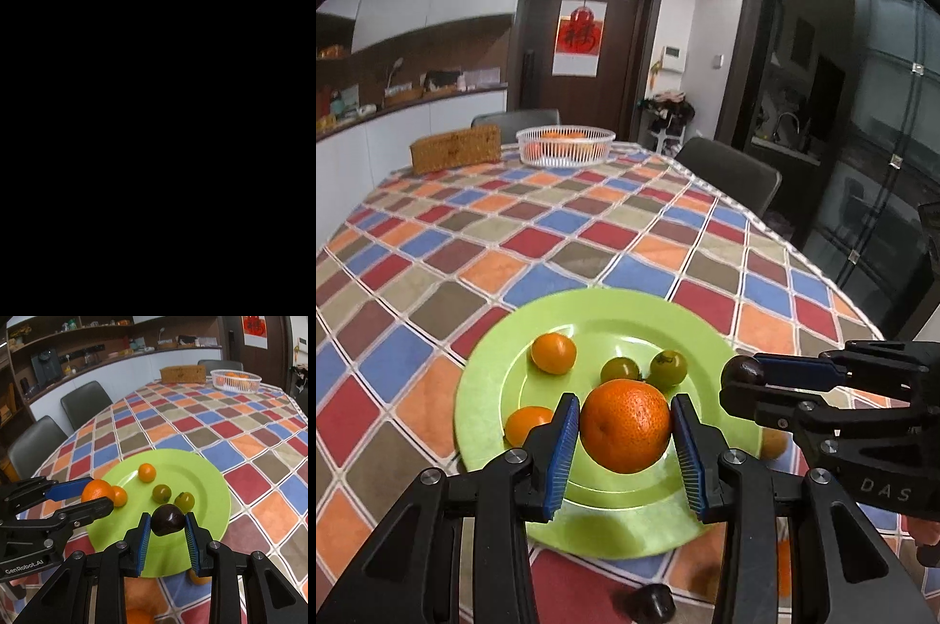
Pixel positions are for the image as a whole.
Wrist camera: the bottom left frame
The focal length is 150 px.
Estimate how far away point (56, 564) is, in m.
0.060
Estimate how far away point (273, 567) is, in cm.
5.3
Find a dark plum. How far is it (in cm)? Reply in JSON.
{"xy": [168, 519], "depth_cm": 11.3}
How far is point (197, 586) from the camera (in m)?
0.138
